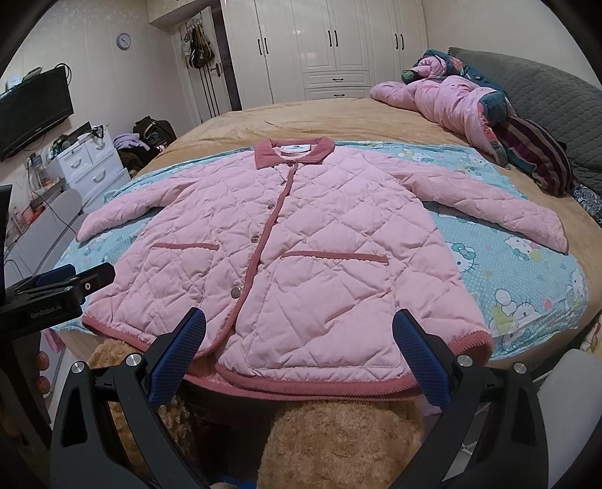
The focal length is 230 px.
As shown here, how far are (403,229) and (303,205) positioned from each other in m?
0.184

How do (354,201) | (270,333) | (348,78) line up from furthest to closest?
(348,78) > (354,201) > (270,333)

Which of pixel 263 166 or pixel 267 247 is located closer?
pixel 267 247

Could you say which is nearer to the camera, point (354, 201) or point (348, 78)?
point (354, 201)

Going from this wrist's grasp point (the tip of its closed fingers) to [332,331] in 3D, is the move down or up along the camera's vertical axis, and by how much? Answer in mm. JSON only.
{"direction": "down", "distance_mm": 45}

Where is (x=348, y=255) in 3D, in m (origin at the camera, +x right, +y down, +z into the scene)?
(0.063, 0.011, 0.298)

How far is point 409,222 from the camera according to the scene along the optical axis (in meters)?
0.326

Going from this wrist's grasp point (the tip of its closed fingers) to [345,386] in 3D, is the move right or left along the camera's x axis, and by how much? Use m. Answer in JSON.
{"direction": "right", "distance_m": 0.036}

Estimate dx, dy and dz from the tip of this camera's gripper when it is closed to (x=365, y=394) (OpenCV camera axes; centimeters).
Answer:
(5.0, 8.0, 2.0)

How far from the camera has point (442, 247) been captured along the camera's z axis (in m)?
0.271

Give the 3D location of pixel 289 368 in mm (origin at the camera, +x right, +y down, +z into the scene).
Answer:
(-9, 112, 193)

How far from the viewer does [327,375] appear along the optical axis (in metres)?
0.174

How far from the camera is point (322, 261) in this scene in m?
0.295

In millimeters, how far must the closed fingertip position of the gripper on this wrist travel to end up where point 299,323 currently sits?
102

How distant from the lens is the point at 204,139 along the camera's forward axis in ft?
3.368

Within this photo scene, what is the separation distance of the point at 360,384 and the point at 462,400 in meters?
0.130

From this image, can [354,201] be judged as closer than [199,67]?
Yes

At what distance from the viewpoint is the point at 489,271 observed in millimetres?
266

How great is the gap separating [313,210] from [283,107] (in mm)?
1445

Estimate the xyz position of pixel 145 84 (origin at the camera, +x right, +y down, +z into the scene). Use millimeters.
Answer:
(-1841, -1946, 1760)

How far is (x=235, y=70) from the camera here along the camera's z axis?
2.077 metres

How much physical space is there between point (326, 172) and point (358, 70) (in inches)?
99.33

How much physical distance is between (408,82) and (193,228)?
1.733 meters

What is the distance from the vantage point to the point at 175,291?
28.4cm

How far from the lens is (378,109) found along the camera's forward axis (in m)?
1.193

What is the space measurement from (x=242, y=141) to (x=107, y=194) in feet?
2.112

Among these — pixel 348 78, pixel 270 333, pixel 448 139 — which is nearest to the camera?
pixel 270 333
